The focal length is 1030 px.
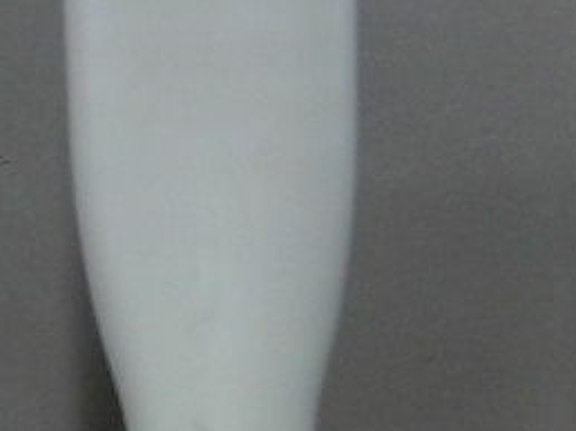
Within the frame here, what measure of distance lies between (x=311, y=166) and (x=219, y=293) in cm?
2.1

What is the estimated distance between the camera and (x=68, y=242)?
0.969 feet

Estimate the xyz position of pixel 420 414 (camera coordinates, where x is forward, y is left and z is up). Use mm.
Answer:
(298, -37, -56)

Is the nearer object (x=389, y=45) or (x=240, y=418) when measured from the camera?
(x=240, y=418)

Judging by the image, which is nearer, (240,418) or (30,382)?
(240,418)

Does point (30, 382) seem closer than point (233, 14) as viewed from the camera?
No

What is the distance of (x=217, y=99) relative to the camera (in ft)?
0.44

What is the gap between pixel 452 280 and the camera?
0.30 metres

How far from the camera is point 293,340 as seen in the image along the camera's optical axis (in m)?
0.14

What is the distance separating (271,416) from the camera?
0.14 m

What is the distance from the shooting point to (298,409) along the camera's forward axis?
14.0cm

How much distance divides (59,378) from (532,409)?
133 millimetres

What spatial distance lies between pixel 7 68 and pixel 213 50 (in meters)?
0.18

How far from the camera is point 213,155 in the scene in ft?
0.44

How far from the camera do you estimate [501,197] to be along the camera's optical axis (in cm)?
30.3

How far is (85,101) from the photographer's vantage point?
13.7cm

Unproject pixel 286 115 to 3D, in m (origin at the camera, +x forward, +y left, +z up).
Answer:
(0.137, 0.000, 0.013)

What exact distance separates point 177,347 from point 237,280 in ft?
0.04

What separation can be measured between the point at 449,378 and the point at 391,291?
0.095 ft

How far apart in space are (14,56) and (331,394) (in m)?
0.13

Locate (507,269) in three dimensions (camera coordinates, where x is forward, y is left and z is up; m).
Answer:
(0.302, -0.061, -0.015)
